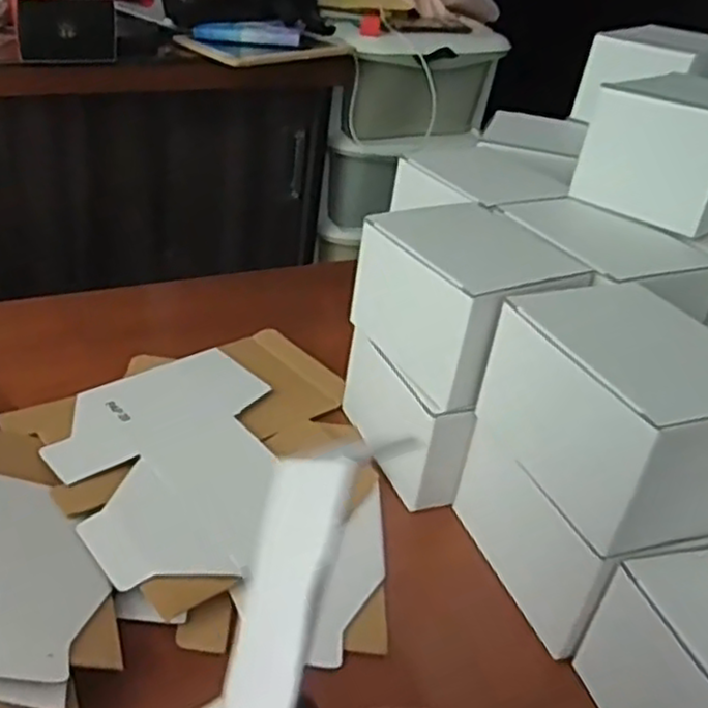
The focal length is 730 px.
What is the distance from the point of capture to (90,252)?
119.4 cm

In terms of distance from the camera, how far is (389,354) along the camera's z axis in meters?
0.500

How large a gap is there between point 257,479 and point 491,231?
23.2 centimetres

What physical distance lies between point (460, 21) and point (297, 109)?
362 mm

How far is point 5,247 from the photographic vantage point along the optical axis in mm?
1134

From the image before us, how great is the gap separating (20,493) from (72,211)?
2.779 feet

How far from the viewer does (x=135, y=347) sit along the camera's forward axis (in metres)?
0.621

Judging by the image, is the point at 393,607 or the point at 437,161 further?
the point at 437,161

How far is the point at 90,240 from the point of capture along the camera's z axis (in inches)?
46.66

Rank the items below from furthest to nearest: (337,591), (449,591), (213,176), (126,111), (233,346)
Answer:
(213,176)
(126,111)
(233,346)
(449,591)
(337,591)

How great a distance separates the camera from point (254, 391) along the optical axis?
562 millimetres

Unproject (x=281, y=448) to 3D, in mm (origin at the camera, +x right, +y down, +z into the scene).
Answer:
(-53, 64, 508)

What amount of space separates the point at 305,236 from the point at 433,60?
38.7 cm

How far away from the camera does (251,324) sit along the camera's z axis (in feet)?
2.196

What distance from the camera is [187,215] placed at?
1295 millimetres

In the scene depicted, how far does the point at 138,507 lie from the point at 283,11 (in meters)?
0.992

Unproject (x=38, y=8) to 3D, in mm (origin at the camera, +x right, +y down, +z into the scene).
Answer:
(-437, -482, 922)

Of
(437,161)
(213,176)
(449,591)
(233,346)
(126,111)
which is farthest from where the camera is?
(213,176)

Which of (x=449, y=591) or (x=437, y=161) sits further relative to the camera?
(x=437, y=161)

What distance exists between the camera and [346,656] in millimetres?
410

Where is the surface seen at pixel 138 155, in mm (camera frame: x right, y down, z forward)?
(-373, -344, 1192)

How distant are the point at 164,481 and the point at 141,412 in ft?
0.238

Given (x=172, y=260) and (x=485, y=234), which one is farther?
(x=172, y=260)
